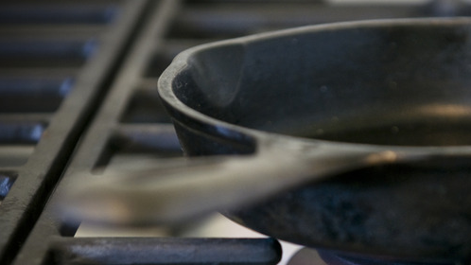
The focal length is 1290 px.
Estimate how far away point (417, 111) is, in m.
0.433
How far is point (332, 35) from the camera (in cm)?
41.3
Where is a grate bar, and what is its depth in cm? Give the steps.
Position in the image: (163, 255)
Endpoints: (55, 255), (280, 253)
Size in the image = √((280 - 55)² + (255 - 253)²) = 225 px
True size ≈ 6.2 cm
Depth = focal length · true size / size in the image = 1290 · 6.2 / 225 = 35.5 cm
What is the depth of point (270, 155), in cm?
28.2
